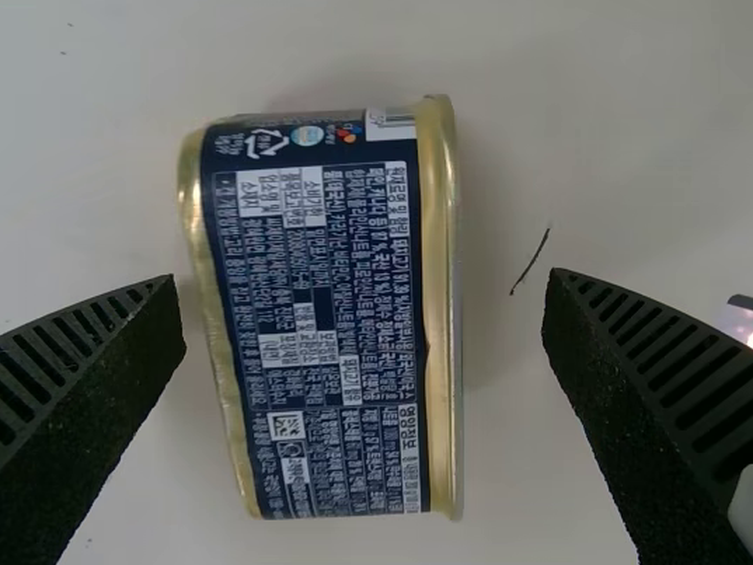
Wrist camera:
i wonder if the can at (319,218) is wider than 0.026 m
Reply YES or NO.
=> YES.
